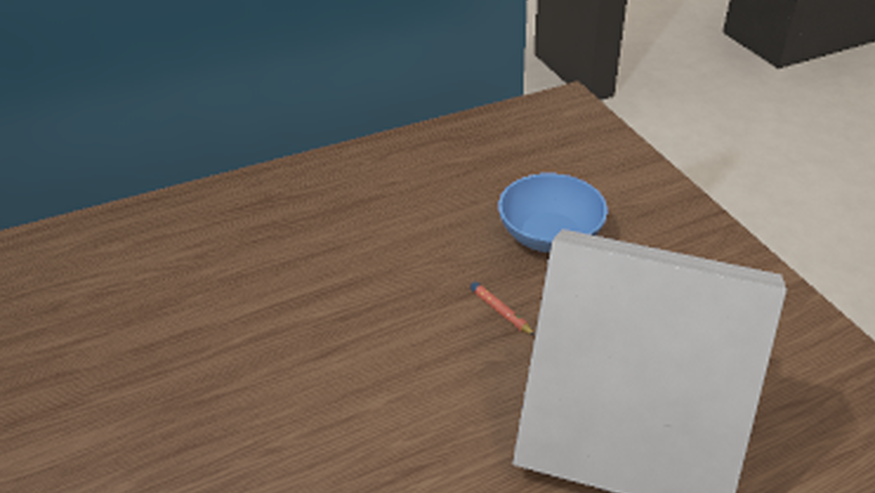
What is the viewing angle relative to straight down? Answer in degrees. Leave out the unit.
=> 48
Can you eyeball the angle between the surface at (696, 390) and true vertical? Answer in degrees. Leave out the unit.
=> 28
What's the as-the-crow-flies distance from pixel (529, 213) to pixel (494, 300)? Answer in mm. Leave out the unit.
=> 143
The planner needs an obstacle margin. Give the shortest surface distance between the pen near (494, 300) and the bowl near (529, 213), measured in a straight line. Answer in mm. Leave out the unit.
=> 63
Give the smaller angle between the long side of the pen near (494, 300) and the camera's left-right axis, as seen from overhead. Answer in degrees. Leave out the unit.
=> 51
